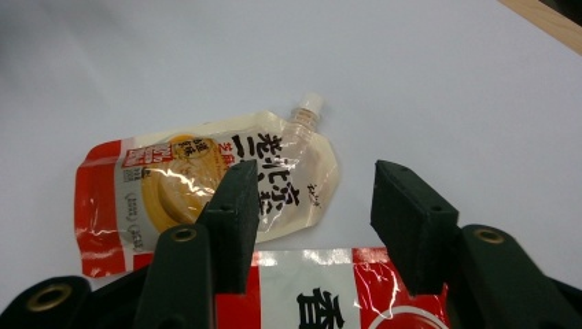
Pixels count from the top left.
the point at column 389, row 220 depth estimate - 0.09 m
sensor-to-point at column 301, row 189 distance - 0.20 m
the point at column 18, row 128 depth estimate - 0.21 m
